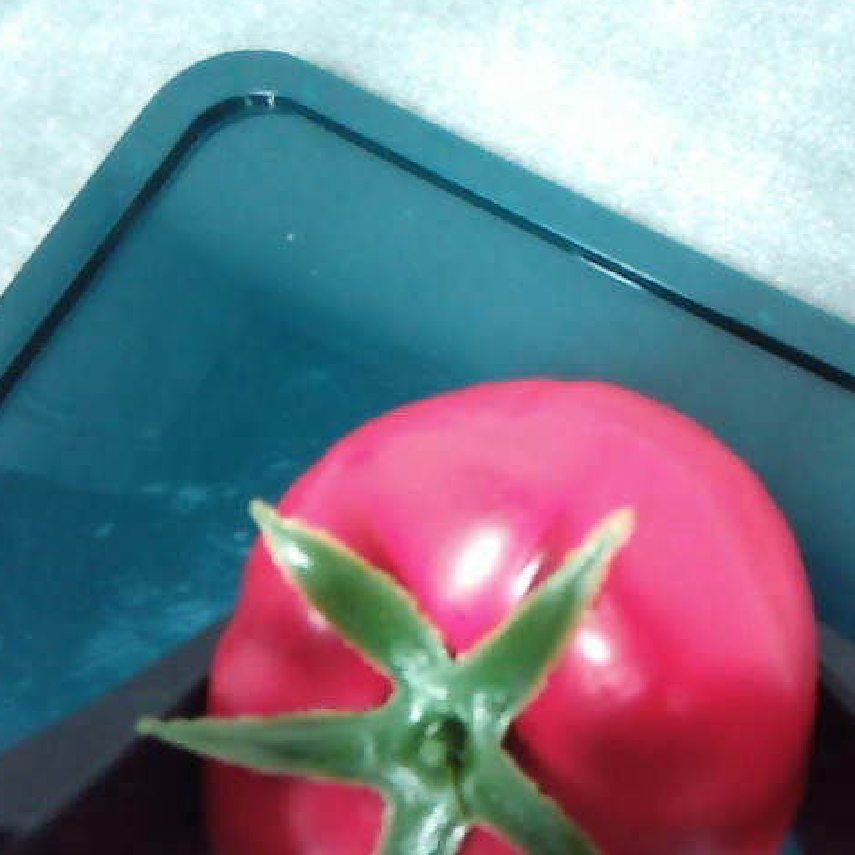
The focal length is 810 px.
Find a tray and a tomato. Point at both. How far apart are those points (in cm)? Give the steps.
Tray: pixel (287, 260), depth ~ 16.9 cm
Tomato: pixel (661, 733), depth ~ 7.8 cm
Offset across the image ~ 8.7 cm
Depth offset = 16.9 - 7.8 = 9.1 cm
Straight-line distance = sqrt(offset across the image**2 + depth offset**2) = sqrt(8.7**2 + 9.1**2) = 12.6 cm
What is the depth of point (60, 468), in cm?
16.0
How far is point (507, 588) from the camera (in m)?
0.083
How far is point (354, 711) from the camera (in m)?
0.079
